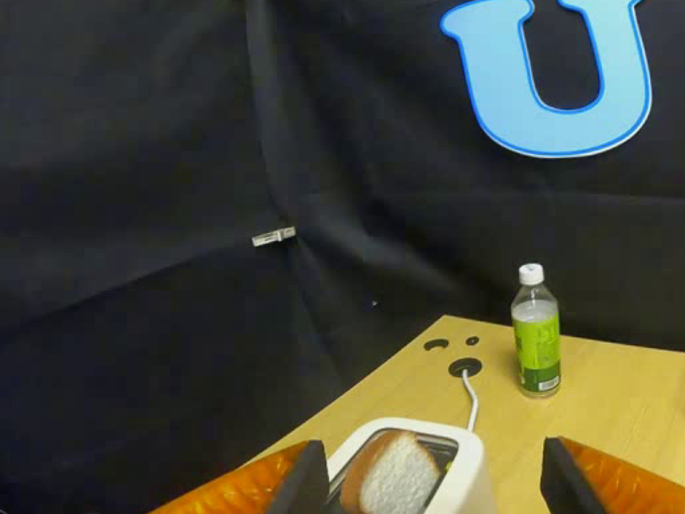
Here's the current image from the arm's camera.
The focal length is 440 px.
### Let me know the depth of the point at column 146, row 443.
79 cm

### Say the depth of the green-labelled bottle at column 535, row 332.
50 cm

### What's the distance from my viewpoint to the point at column 458, row 498?
24 cm

### what's the real distance the point at column 146, row 443 to the point at column 99, row 308
33 cm

### Estimate how far from the lens the point at column 329, row 356 is.
105 cm

### I want to know how far the point at column 480, row 189 is from the green-labelled bottle at column 535, row 332.
32 cm

